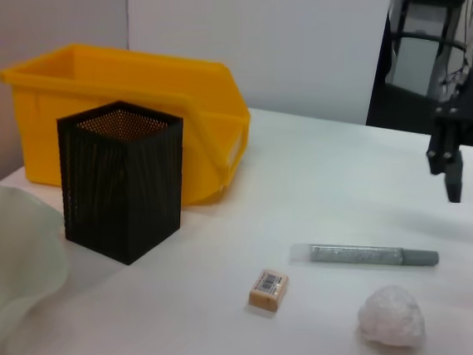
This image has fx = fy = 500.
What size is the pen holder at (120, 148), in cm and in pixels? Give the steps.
Real span: about 14.1 cm
Opposite edges: (119, 102), (119, 261)
Span in pixels = 261 - 102 = 159 px
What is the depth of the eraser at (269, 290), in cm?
37.5
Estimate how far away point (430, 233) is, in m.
0.503
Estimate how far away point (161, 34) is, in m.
0.829
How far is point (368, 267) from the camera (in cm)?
43.9
